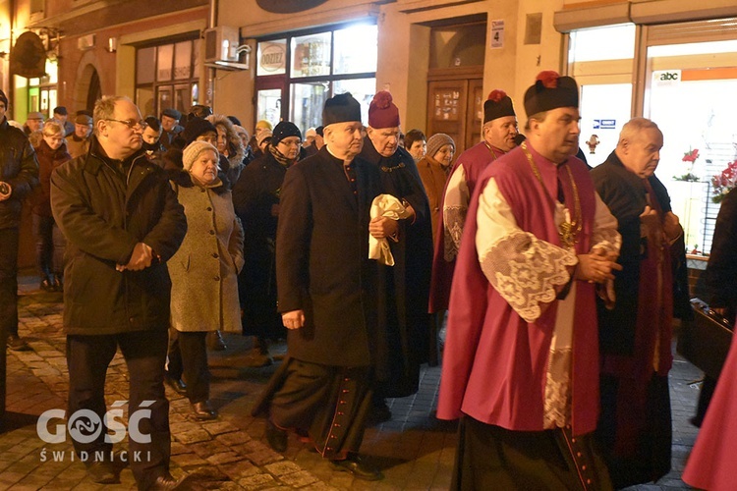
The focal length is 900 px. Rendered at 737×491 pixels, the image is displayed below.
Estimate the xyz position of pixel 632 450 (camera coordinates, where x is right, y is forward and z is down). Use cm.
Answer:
(144, 492, 112)

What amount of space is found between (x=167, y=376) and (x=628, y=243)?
370 centimetres

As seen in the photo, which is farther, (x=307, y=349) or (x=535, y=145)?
(x=307, y=349)

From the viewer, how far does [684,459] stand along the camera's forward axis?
568cm

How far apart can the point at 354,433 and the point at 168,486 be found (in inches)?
42.6

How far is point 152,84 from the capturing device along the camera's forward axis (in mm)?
22891

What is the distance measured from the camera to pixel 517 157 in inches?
157

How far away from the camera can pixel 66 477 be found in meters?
5.00

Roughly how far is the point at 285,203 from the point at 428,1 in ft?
29.9

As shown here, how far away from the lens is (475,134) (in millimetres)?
13586

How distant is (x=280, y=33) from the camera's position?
57.9 ft

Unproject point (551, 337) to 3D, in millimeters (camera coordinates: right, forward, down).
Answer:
(783, 3857, 392)

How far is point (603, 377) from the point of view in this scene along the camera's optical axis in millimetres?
4938

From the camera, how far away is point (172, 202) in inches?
195

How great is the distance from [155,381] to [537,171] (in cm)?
234

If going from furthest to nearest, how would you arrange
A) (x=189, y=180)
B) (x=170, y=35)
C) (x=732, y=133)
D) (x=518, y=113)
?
(x=170, y=35) → (x=518, y=113) → (x=732, y=133) → (x=189, y=180)

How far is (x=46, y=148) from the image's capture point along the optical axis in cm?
1064

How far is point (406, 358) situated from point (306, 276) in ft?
3.37

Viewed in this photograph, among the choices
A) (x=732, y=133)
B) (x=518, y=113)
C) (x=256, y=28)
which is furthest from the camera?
(x=256, y=28)

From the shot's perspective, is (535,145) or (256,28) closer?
(535,145)

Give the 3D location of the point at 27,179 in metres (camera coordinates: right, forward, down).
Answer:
(-2.59, 6.86, -0.50)

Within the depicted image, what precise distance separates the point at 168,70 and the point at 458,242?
17.6 metres
